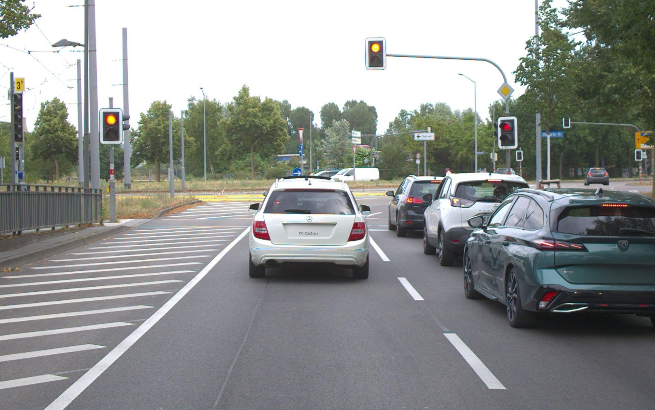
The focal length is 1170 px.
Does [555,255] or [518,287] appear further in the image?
[518,287]

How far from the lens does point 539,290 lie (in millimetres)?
11420

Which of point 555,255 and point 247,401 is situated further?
point 555,255

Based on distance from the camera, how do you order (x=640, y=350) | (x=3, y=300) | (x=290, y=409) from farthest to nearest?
(x=3, y=300), (x=640, y=350), (x=290, y=409)

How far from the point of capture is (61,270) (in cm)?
1787

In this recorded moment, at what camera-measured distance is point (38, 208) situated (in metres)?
22.3

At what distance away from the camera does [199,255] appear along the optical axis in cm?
2144

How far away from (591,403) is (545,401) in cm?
31

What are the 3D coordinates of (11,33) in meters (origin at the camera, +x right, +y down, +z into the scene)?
(-5.10, -2.70, 18.99)

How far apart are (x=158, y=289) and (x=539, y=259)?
5900mm

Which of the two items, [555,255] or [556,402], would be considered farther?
[555,255]

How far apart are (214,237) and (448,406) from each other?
62.4ft

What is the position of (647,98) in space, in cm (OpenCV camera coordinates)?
(1215, -383, 4410)

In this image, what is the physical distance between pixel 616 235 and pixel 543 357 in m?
1.71

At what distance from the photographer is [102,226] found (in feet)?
92.4

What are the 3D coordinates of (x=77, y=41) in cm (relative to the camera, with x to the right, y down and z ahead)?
(-614, -391, 2896)

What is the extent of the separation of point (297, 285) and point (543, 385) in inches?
304

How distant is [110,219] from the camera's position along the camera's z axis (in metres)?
29.8

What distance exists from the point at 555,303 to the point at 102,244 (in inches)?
559

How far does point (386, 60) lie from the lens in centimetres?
3615

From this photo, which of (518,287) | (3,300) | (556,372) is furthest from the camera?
(3,300)

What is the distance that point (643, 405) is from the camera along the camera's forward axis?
8174 mm

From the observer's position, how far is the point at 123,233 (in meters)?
27.4
